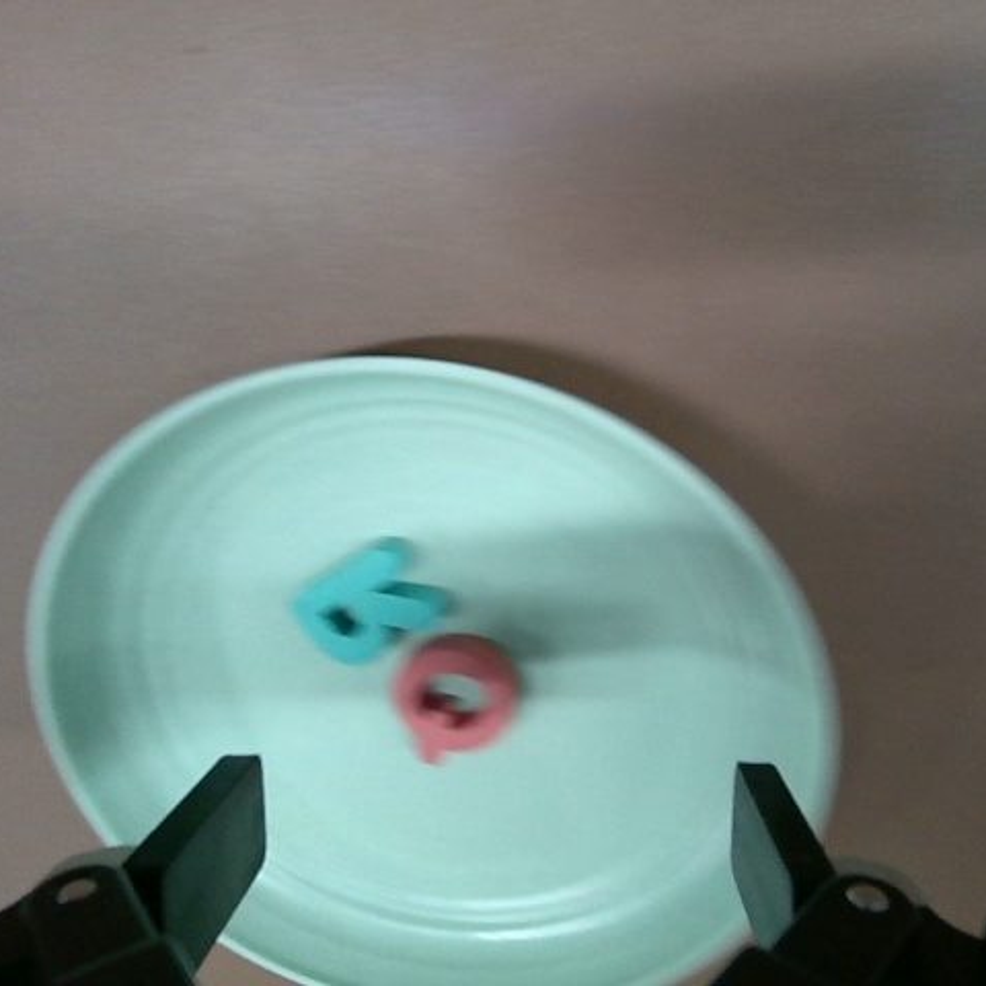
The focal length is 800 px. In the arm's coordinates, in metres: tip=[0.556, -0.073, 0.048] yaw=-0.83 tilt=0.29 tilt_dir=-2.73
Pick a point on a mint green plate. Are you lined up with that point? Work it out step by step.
Mint green plate: at (551, 857)
Where the gripper would land: (530, 667)
Offset right in the image: about 0.005 m
Offset up in the image: about -0.066 m
Image right, in the arm's axes = (cos(yaw), sin(yaw)) = (cos(-0.83), sin(-0.83)) = (0.675, -0.738)
Image up, in the arm's axes = (-sin(yaw), cos(yaw)) = (0.738, 0.675)
Move = offset right * image right + offset up * image up = 0.005 * (0.675, -0.738) + (-0.066) * (0.738, 0.675) = (-0.045, -0.048) m
New position = tip + move = (0.556, -0.073) + (-0.045, -0.048) = (0.511, -0.121) m
Length of the move = sqrt((-0.045)^2 + (-0.048)^2) = 0.066 m
Lined up (within 0.02 m)? 0.066 >= 0.02, so no
